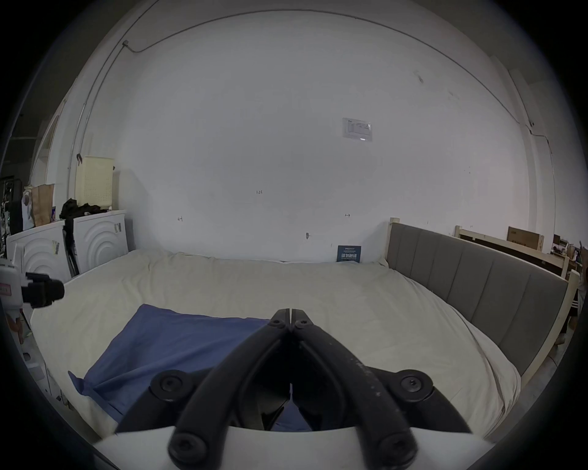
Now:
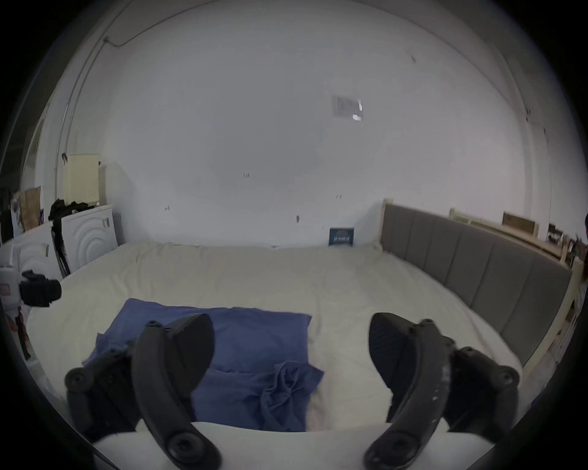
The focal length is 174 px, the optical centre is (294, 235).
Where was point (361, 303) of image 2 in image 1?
[367, 317]
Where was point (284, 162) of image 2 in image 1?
[296, 180]
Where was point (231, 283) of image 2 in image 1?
[243, 295]
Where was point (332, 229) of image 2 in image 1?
[340, 247]
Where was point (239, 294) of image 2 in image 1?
[251, 306]
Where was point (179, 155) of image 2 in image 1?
[194, 168]
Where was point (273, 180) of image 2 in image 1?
[284, 198]
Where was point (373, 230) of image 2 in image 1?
[379, 248]
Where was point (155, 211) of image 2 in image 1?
[168, 220]
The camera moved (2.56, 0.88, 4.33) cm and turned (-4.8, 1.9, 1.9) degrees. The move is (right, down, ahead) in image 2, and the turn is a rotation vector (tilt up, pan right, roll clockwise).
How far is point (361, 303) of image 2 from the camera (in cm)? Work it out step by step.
Same point in image 1: (367, 317)
Lens distortion: too large to triangulate
Estimated depth ~ 53.8 cm
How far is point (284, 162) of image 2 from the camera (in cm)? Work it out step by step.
Same point in image 1: (296, 180)
Lens distortion: small
Without the rotation = (296, 180) rotated by (4.8, -1.9, -1.9) degrees = (288, 164)
Disparity in x = 288 - 284 = 4 px, too small to triangulate
Estimated depth ~ 104.8 cm
